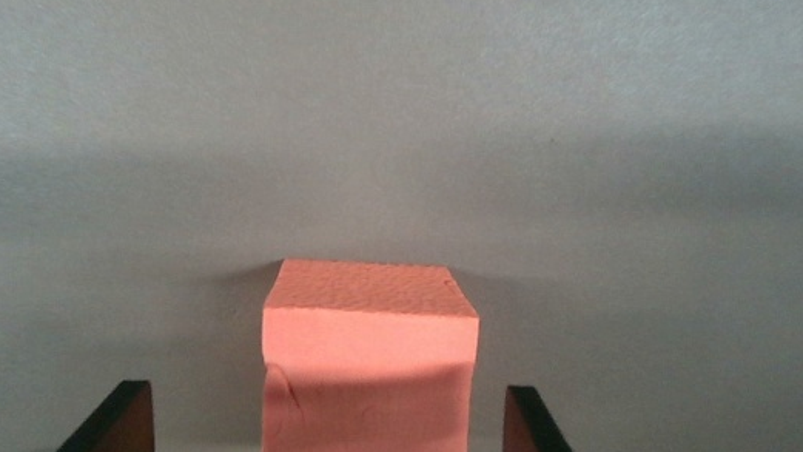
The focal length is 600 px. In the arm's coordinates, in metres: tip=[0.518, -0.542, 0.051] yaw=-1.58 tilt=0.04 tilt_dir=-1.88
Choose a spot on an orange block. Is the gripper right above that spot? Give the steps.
Orange block: at (370, 344)
Going straight down, the gripper lands at: (329, 419)
Error right in the picture ≈ 0.011 m
Error up in the picture ≈ 0.022 m
Picture right, in the arm's axes = (cos(yaw), sin(yaw)) = (cos(-1.58), sin(-1.58)) = (-0.009, -1.000)
Picture up, in the arm's axes = (-sin(yaw), cos(yaw)) = (1.000, -0.009)
Move = error right * picture right + error up * picture up = 0.011 * (-0.009, -1.000) + 0.022 * (1.000, -0.009) = (0.022, -0.011) m
Goal = tip + move = (0.518, -0.542) + (0.022, -0.011) = (0.540, -0.553) m
Distance to move = sqrt(0.022^2 + (-0.011)^2) = 0.025 m
Lined up (within 0.02 m)? 0.025 >= 0.02, so no
